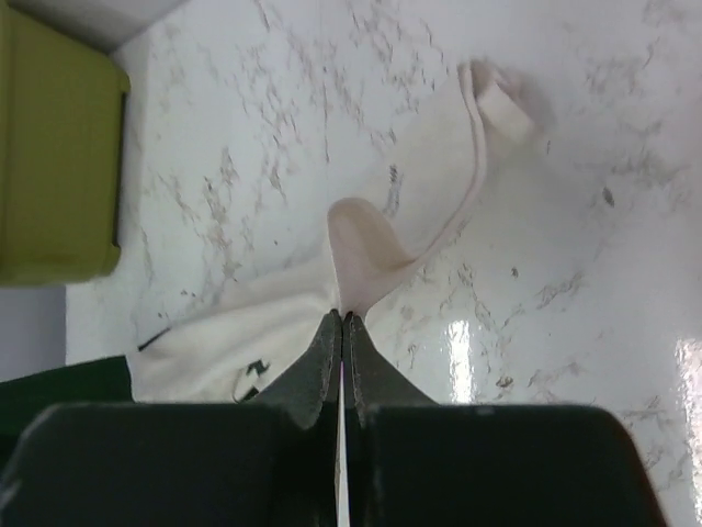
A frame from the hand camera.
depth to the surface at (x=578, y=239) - 30 centimetres
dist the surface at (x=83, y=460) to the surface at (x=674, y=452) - 34 centimetres
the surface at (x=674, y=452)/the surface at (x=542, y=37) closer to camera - the surface at (x=674, y=452)
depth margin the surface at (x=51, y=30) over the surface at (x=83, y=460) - 52 centimetres
